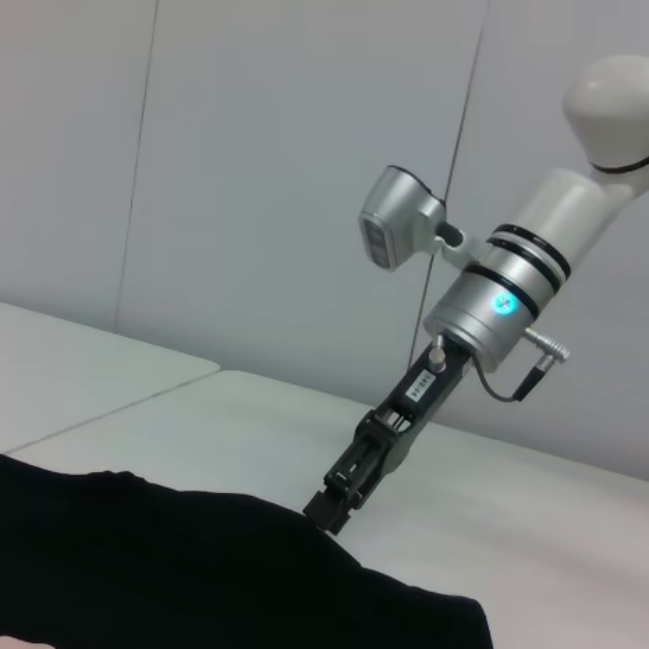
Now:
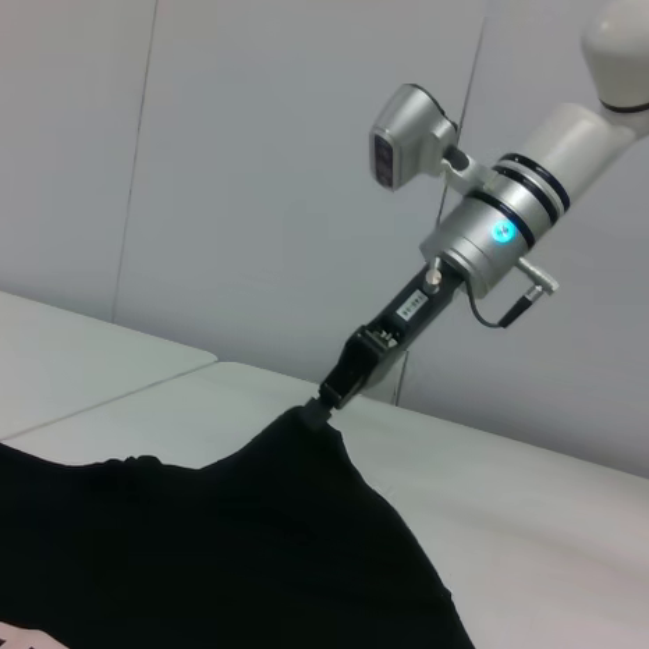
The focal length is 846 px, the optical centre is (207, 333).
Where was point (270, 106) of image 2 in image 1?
[270, 116]
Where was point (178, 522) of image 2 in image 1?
[184, 534]
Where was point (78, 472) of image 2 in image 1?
[83, 485]
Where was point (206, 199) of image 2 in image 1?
[207, 209]
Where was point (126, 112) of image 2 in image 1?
[126, 123]
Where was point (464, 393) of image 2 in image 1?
[466, 400]
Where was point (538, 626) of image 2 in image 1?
[543, 634]
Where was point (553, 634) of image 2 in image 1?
[558, 642]
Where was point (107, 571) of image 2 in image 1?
[114, 584]
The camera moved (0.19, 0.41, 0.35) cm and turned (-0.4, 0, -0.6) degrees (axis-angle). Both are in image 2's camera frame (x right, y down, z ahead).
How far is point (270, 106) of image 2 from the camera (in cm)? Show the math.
Same point in image 1: (270, 116)
Lens distortion: small
With the camera's turn undone = (270, 116) rotated by (0.4, 0, 0.6) degrees = (272, 110)
Parallax in y = 110 - 106 = 4 px, too small to triangulate
Estimated depth ≈ 93.8 cm
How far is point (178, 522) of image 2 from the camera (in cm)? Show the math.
Same point in image 1: (184, 534)
Lens distortion: small
With the camera's turn undone = (184, 534) rotated by (0.4, 0, 0.6) degrees = (182, 528)
Parallax in y = 528 - 522 = 6 px, too small to triangulate
Estimated depth ≈ 53.2 cm
